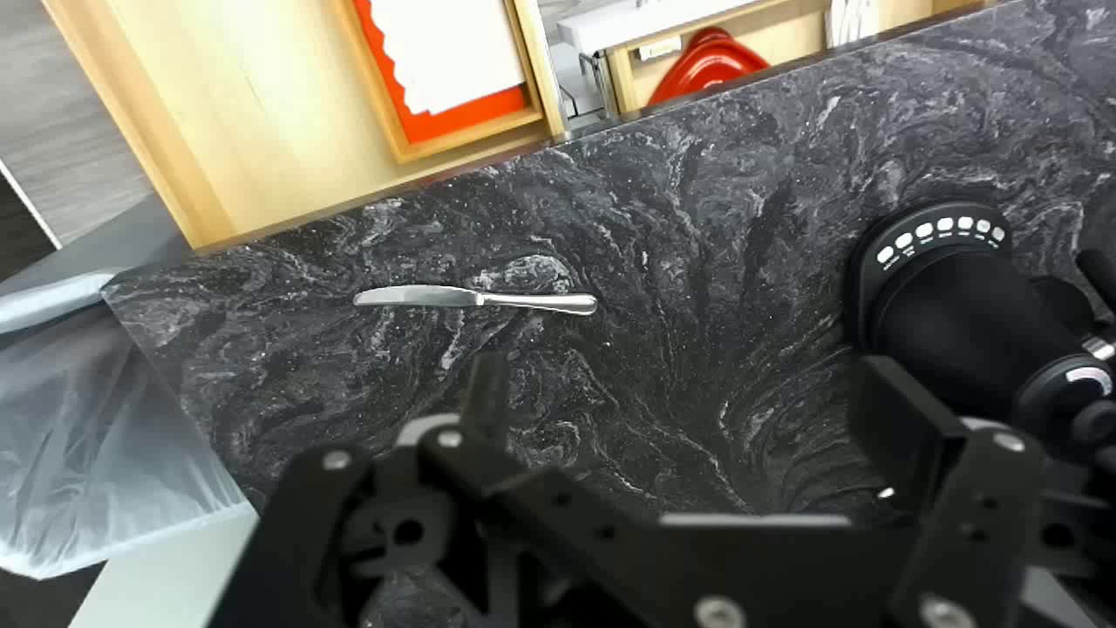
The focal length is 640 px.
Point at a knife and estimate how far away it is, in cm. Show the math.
Location: (474, 297)
Opposite edges: (359, 293), (596, 304)
Apparent size = √((596 − 359)² + (304 − 293)²) = 237 px
Real size ≈ 22.5 cm
Distance from the camera = focal length × real size ÷ apparent size = 640 × 22.5 ÷ 237 = 60.8 cm
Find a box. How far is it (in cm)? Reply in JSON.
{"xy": [470, 134], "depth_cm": 65.0}
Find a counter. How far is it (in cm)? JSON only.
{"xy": [680, 236], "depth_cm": 61.4}
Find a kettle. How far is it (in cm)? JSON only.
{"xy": [949, 318], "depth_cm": 58.5}
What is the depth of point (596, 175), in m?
0.57
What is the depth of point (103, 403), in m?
1.01
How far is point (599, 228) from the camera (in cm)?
59.8
